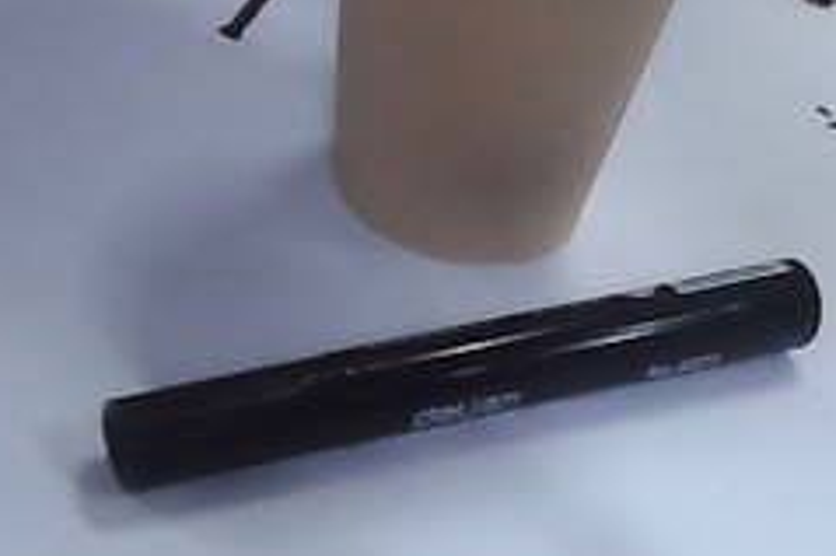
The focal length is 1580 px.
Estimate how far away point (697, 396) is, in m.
0.297
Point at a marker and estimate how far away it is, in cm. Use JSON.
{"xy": [452, 375], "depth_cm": 26.8}
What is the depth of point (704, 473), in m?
0.283
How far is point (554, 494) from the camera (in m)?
0.270
